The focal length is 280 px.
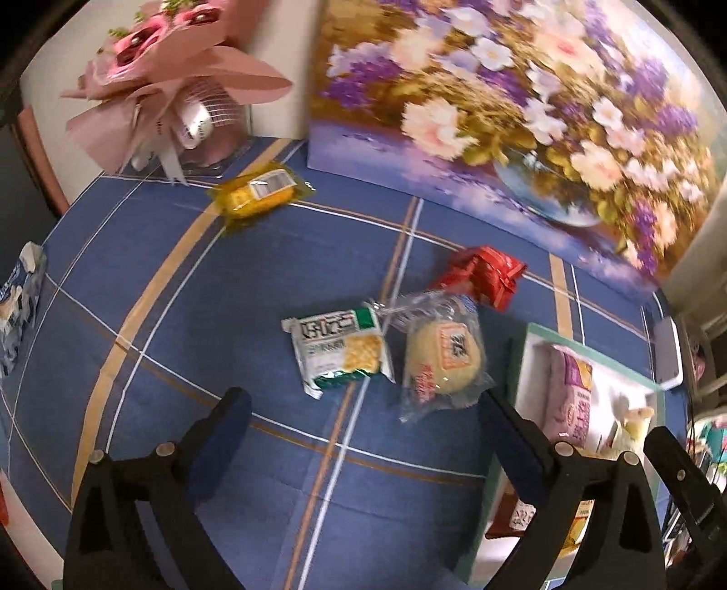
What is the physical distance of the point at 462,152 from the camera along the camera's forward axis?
26.6 centimetres

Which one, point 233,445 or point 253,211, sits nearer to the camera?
point 233,445

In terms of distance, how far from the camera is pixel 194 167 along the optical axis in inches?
12.04

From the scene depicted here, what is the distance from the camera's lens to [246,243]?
0.873ft

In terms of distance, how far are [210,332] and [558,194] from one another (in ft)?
1.332

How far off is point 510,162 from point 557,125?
7.8cm

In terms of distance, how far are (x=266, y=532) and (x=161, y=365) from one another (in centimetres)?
16.4

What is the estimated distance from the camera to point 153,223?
10.66 inches

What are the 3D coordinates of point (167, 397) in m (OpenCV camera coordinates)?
(-0.164, 0.072, 0.184)

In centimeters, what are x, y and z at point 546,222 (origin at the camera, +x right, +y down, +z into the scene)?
(23.7, -11.4, 28.8)

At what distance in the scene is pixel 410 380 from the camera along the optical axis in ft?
0.630

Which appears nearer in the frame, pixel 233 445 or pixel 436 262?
pixel 233 445

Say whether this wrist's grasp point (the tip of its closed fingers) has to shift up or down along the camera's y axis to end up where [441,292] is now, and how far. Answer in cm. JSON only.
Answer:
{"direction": "up", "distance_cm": 4.9}

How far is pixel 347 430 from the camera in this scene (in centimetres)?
19.4

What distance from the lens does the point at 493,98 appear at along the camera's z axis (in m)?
0.206

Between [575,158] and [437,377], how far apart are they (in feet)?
0.976

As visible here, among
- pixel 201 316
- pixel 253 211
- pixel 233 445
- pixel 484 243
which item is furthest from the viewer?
pixel 484 243

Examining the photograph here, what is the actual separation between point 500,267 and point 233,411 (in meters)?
0.225

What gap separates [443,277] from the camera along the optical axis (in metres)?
0.253

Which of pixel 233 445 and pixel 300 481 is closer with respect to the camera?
pixel 233 445

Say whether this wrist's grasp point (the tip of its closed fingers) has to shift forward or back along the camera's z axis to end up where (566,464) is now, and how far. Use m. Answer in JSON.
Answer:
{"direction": "back", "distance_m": 0.074}

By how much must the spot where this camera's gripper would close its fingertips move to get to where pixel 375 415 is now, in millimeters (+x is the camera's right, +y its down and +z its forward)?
(11, 45, 71)

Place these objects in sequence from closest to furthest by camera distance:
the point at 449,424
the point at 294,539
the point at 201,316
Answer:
the point at 294,539, the point at 449,424, the point at 201,316

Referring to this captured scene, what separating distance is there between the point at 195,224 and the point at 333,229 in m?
0.167

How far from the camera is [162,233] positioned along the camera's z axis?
26.4 centimetres

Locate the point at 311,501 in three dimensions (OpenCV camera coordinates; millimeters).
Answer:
(-37, 137, 165)

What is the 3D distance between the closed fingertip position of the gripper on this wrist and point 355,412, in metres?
0.082
